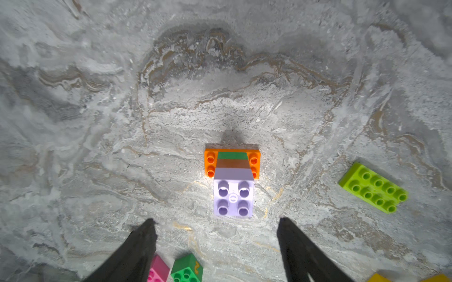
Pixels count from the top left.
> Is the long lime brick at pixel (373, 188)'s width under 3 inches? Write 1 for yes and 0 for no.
1
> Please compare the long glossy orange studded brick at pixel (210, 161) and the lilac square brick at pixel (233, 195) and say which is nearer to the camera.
The lilac square brick is the nearer one.
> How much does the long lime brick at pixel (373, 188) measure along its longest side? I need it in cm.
My estimate is 6.7 centimetres.
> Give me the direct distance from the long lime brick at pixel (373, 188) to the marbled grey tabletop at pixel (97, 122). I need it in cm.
Somewhere around 32.6 centimetres.
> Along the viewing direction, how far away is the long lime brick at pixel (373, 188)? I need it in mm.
Approximately 179 millimetres.
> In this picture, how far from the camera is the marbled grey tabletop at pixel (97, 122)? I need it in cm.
The camera is 18.8 centimetres from the marbled grey tabletop at pixel (97, 122).
